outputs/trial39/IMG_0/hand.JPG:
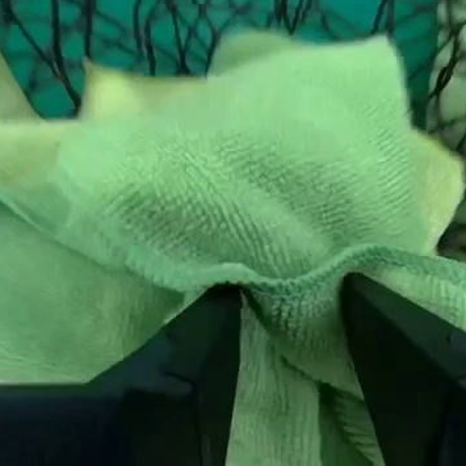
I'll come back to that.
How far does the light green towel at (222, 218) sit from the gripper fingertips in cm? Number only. 2.8
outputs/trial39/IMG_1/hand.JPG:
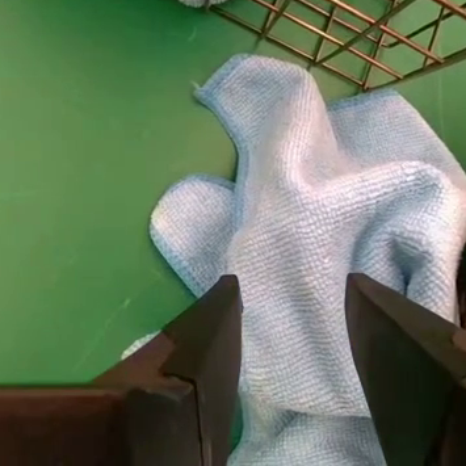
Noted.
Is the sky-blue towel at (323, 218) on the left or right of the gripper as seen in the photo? right
